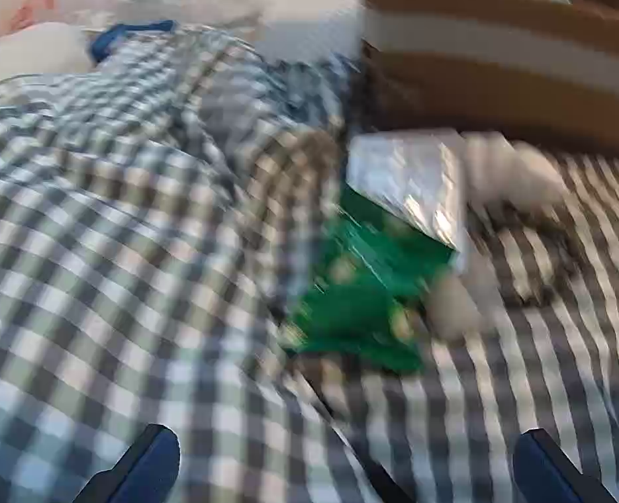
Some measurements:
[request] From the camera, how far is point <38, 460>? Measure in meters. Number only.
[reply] 0.084
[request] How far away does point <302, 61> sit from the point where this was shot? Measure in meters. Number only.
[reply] 0.365
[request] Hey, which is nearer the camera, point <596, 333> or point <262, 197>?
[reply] point <596, 333>
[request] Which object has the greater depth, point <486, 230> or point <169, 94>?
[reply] point <169, 94>
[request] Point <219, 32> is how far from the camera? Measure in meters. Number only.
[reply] 0.351
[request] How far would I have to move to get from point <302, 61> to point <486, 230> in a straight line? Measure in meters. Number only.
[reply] 0.246
